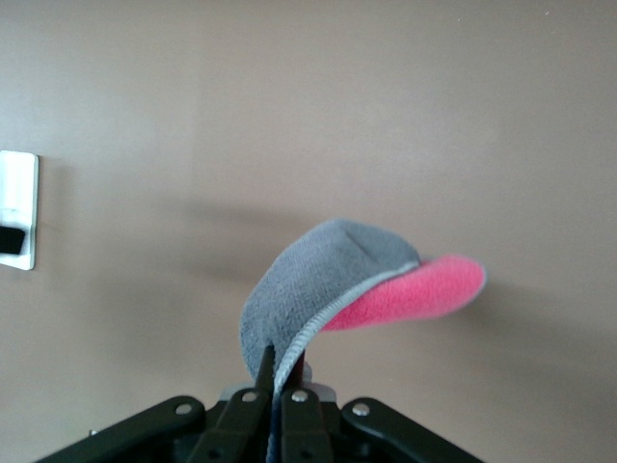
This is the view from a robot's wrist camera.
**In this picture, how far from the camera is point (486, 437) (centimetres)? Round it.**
47 cm

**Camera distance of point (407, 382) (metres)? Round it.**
0.51 m

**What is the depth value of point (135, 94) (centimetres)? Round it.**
66 cm

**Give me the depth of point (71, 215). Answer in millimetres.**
737 mm

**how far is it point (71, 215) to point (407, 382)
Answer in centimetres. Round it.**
69 cm

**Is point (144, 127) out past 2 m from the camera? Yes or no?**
no

